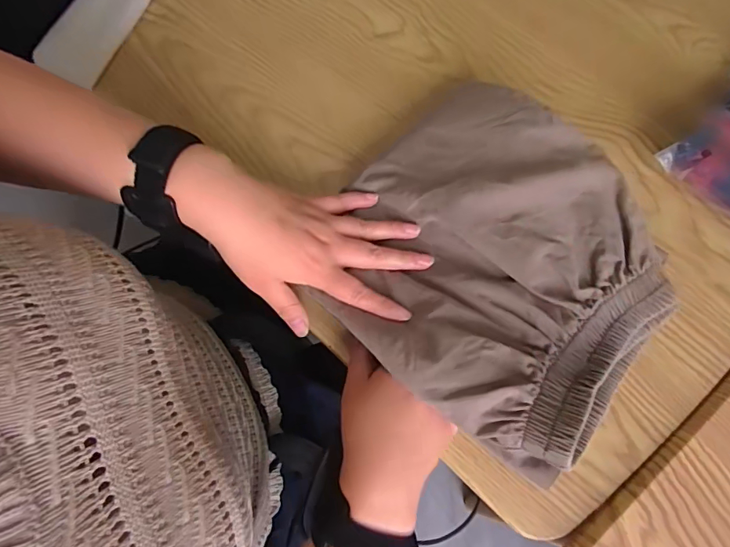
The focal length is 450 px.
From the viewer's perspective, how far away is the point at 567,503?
329mm

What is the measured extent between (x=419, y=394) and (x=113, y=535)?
0.599 ft

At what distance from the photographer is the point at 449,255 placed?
0.36 metres

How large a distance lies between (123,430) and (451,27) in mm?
455

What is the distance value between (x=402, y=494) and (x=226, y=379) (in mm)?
167

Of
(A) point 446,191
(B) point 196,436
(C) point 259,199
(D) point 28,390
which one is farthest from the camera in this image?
(A) point 446,191

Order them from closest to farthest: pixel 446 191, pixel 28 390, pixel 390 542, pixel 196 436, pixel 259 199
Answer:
pixel 28 390
pixel 196 436
pixel 390 542
pixel 259 199
pixel 446 191

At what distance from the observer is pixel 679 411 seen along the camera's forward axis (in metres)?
0.34

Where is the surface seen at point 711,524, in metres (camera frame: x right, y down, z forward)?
(0.251, 0.182, 0.318)

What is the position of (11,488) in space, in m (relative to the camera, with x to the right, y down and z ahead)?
(-0.130, 0.079, 0.168)

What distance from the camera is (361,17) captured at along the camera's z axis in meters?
0.45

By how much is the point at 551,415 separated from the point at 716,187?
0.25 metres

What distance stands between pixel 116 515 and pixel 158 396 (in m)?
0.06

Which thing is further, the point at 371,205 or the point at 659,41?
the point at 659,41

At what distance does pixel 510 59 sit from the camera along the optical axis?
449 millimetres

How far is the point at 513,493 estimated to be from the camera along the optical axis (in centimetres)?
33.2

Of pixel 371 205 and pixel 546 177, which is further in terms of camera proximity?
pixel 371 205

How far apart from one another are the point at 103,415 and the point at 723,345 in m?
0.44

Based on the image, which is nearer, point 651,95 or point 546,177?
point 546,177

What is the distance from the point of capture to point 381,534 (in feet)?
0.89

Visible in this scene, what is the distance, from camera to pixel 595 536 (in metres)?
0.32

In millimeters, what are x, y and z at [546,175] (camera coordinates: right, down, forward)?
(138, -74, 335)

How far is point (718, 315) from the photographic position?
0.36 m
